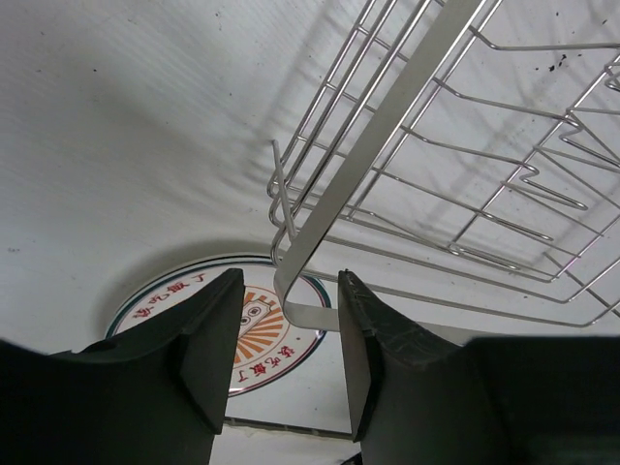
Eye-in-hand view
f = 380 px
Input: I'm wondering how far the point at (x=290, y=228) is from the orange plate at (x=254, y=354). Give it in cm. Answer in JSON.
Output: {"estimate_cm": 22.2}
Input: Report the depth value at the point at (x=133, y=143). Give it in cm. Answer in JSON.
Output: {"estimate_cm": 21.0}
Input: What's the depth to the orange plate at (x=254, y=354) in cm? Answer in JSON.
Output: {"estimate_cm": 35.5}
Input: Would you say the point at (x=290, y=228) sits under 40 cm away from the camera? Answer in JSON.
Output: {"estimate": true}
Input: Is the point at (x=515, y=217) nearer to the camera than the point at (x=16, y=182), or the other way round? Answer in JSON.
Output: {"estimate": "point at (x=16, y=182)"}
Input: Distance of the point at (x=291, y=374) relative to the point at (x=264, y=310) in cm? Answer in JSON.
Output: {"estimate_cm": 13.8}
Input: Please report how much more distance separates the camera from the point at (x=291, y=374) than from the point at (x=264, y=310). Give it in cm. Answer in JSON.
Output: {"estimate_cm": 10.1}
